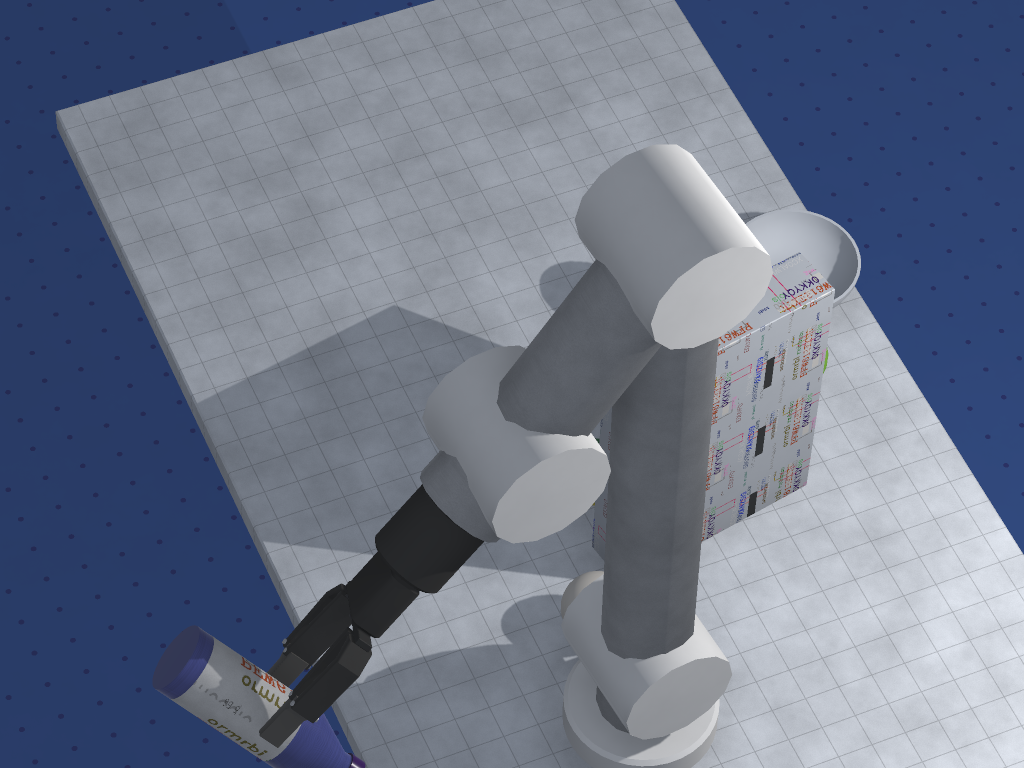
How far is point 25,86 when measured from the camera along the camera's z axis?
4765mm

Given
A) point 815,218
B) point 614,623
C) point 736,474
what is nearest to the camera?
point 614,623

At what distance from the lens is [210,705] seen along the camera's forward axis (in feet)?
9.68

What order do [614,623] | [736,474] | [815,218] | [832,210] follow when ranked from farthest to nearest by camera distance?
[832,210], [815,218], [736,474], [614,623]

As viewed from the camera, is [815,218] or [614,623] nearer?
[614,623]

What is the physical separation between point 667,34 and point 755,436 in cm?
64.1

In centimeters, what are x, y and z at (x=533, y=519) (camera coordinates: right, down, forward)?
(1.7, 10.7, 289.6)

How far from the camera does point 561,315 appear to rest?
282.9cm

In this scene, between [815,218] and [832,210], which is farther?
[832,210]

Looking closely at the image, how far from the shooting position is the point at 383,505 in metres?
3.46

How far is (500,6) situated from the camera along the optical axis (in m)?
3.87

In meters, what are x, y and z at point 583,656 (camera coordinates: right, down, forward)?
(0.063, 0.239, 3.227)

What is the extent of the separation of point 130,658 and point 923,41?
1.40 metres

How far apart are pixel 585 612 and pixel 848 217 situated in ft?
5.06

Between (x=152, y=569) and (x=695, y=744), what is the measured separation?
3.899ft

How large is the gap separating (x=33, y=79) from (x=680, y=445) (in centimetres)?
203.8

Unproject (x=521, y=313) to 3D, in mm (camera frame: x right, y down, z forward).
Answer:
(9, -69, 3612)

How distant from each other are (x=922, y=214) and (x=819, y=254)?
40.86 inches

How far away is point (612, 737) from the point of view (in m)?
3.27

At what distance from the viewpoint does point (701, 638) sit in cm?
319.4

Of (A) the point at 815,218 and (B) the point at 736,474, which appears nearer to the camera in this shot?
(B) the point at 736,474

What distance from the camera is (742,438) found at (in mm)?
3352

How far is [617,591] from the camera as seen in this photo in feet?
10.22
